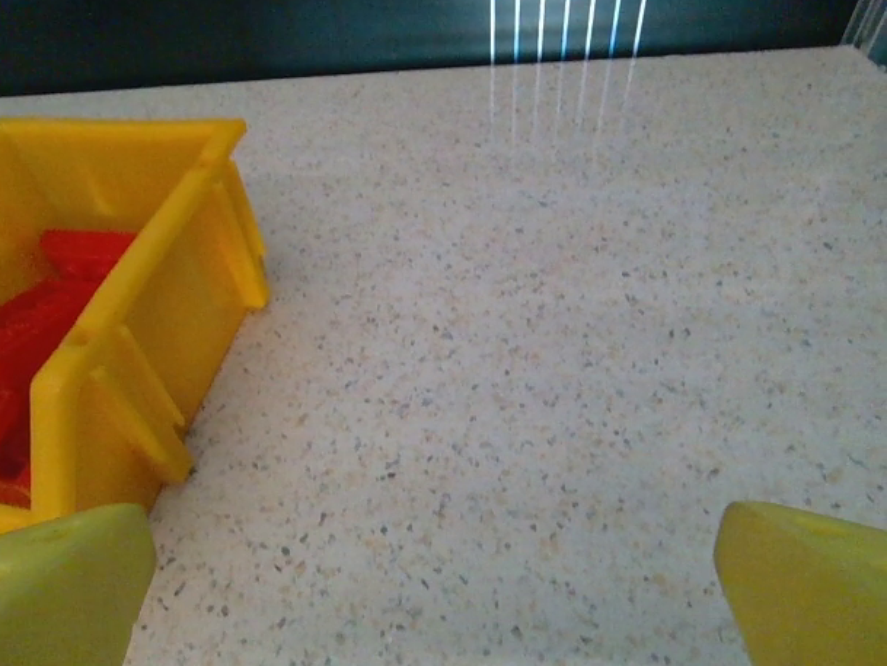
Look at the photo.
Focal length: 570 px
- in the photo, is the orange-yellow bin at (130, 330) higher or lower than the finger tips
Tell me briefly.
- In the photo, the orange-yellow bin at (130, 330) appears higher than the finger tips.
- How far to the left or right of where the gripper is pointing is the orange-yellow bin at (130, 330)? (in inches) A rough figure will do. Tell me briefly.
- 4 in to the left, roughly.
